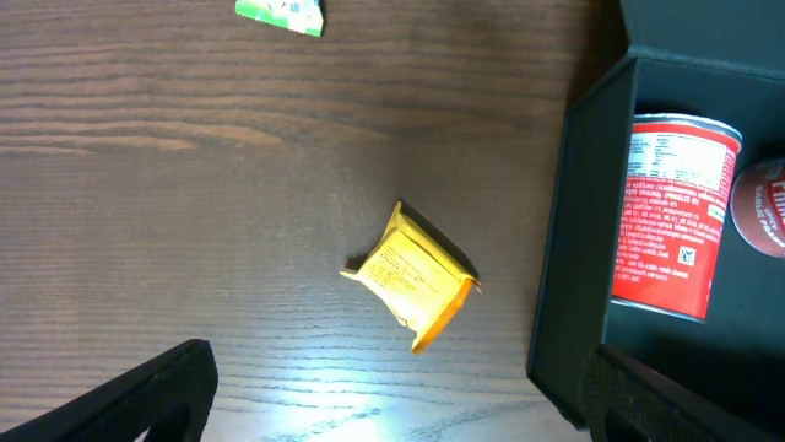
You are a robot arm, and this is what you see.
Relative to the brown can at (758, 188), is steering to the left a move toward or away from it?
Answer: away from
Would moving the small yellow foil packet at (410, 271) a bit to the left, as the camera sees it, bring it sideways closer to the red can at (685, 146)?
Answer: no
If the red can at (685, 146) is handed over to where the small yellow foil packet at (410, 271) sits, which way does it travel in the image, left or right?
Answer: left
